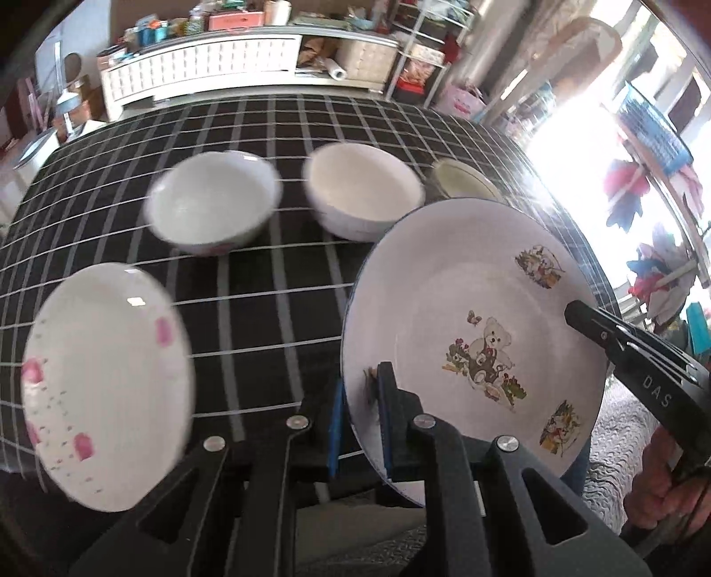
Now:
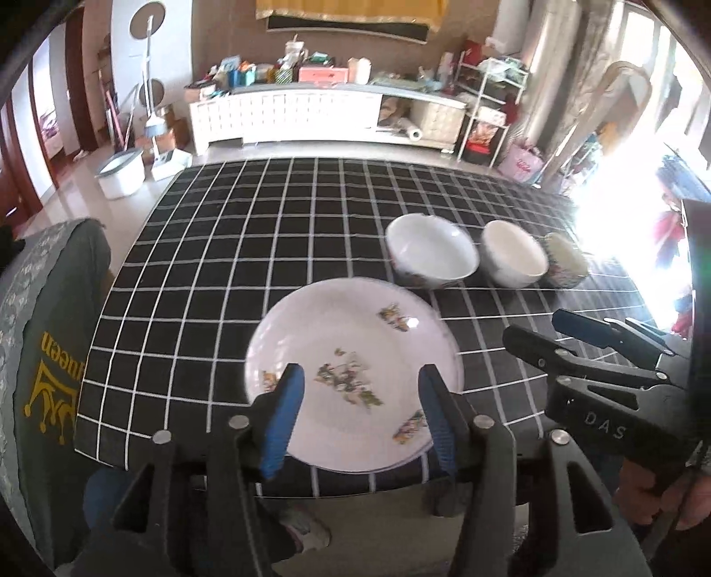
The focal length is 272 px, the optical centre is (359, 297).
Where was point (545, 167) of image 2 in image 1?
[488, 109]
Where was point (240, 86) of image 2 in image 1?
[150, 44]
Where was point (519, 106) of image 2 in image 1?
[461, 47]
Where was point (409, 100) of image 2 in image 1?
[335, 40]
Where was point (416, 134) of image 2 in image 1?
[339, 74]
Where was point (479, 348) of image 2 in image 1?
[281, 338]
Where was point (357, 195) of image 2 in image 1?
[186, 142]
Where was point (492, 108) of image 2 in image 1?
[428, 46]
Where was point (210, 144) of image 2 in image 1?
[123, 108]
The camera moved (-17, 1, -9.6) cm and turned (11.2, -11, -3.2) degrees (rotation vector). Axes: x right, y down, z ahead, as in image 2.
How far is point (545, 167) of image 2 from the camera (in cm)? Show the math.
Match in image 1: (488, 109)
Lens distortion: too large to triangulate
Depth by eye ≈ 155.6 cm
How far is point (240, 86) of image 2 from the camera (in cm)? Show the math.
Match in image 1: (150, 44)
Lens distortion: too large to triangulate
Depth by eye ≈ 110.3 cm
